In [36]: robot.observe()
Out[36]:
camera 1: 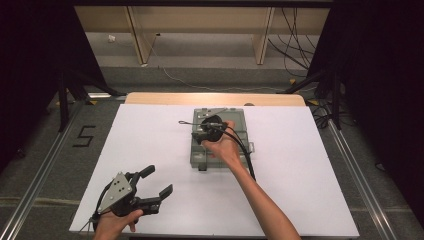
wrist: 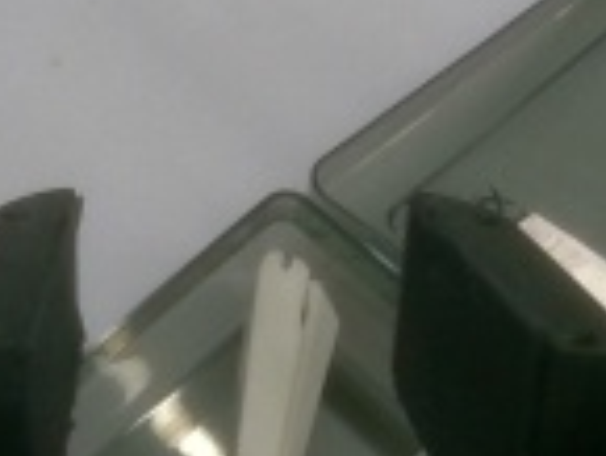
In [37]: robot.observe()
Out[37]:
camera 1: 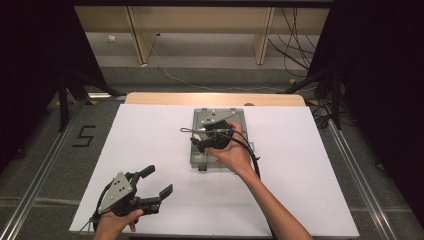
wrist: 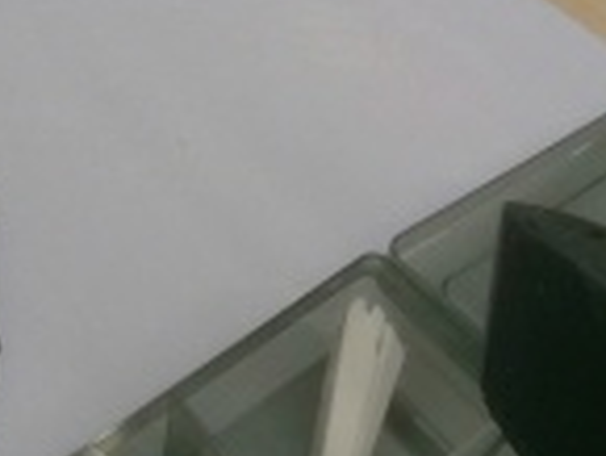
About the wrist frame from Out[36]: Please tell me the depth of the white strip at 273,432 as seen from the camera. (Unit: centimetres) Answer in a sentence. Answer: The estimated depth of the white strip at 273,432 from the camera is 16.8 centimeters.
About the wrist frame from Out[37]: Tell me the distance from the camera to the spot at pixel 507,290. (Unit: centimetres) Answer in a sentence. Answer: The camera is separated from the spot at pixel 507,290 by 9.9 centimeters.
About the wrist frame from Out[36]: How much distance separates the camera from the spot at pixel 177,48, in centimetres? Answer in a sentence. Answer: The distance from the camera to the spot at pixel 177,48 comes out to 23.5 centimeters.
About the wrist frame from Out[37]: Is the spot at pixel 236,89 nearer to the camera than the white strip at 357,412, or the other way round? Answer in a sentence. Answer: Between the white strip at 357,412 and the spot at pixel 236,89, the lens is nearest to the white strip at 357,412.
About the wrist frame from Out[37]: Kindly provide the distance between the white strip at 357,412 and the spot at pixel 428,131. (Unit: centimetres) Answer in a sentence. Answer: The vector from the white strip at 357,412 to the spot at pixel 428,131 has a length of 12.2 centimeters.
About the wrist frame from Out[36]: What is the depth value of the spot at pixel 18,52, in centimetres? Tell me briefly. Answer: The spot at pixel 18,52 sits 22.8 centimeters from the camera.
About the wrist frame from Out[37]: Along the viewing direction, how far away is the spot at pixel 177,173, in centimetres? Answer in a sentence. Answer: The camera sees the spot at pixel 177,173 at a depth of 28.9 centimeters.
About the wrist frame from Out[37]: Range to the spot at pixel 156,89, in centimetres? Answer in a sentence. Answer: Measured from the camera, the spot at pixel 156,89 is 30.8 centimeters away.
